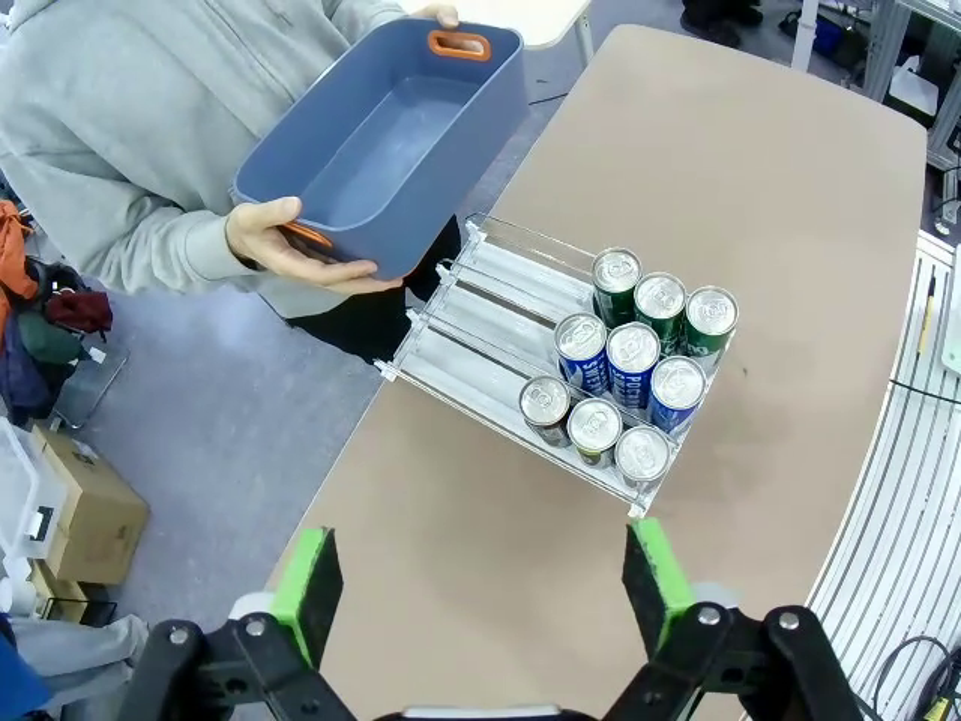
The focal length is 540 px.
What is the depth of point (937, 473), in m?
0.582
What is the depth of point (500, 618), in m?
0.576
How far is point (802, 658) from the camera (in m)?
0.077
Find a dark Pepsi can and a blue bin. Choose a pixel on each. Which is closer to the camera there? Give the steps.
Dark Pepsi can: at (632, 344), depth: about 49.8 cm
Blue bin: at (398, 131), depth: about 56.4 cm
Depths: 49.8 < 56.4
Closer to the camera: dark Pepsi can
